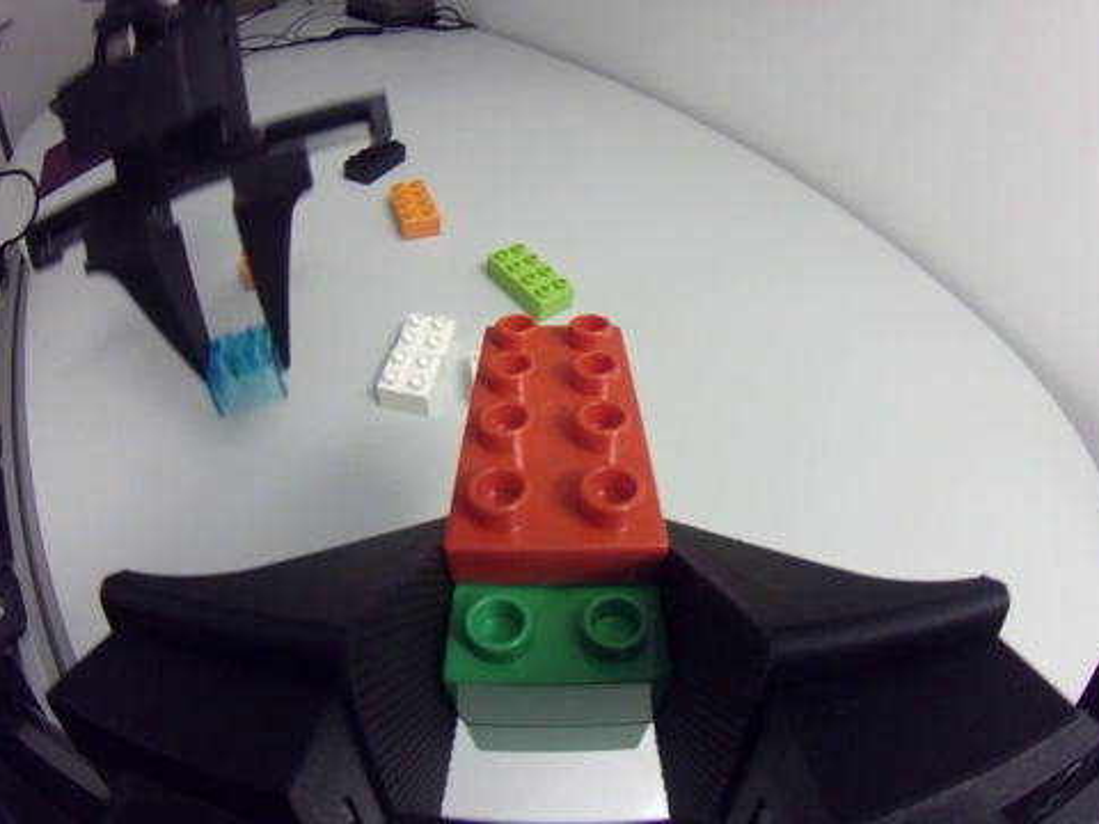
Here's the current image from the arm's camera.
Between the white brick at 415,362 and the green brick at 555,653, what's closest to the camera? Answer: the green brick
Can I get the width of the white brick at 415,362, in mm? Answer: around 33 mm
